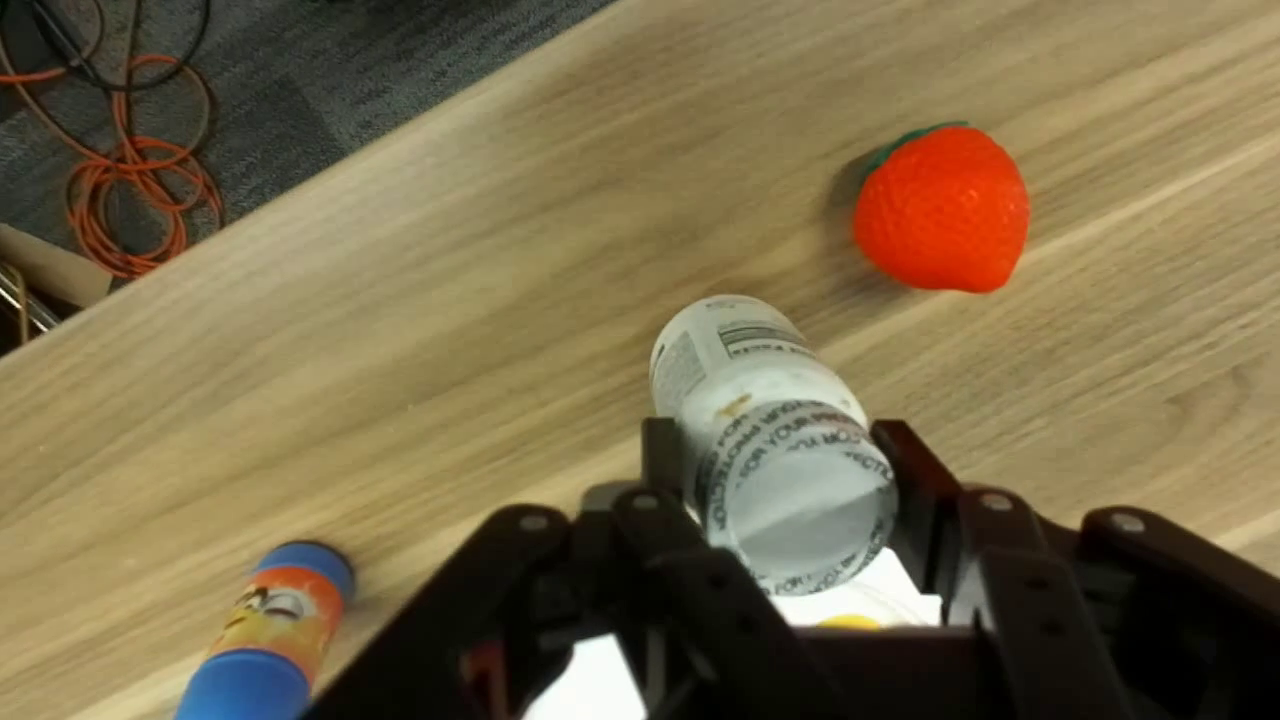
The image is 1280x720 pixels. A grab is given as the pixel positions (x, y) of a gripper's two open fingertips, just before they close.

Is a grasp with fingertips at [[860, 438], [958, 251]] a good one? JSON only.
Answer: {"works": false, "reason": "finger_hits_object"}

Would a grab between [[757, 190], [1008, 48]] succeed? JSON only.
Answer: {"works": false, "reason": "slips"}

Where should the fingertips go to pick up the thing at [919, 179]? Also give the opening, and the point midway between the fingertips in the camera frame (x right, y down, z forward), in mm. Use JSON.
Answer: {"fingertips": [[861, 301], [979, 83]], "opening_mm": 67, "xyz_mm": [79, -48, 211]}

